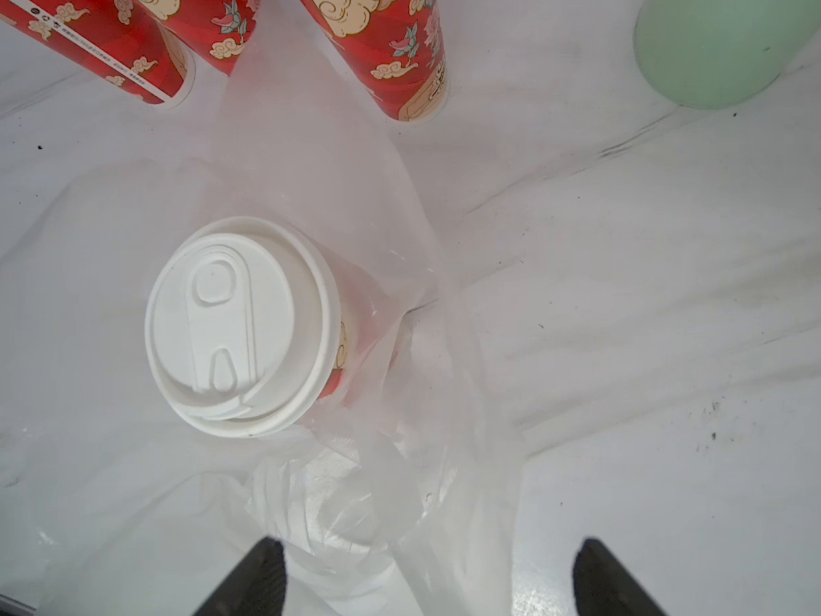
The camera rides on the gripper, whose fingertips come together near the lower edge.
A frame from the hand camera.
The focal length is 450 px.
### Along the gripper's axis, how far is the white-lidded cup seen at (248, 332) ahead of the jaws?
9.3 cm

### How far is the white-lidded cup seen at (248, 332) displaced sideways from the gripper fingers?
Left 7.2 cm

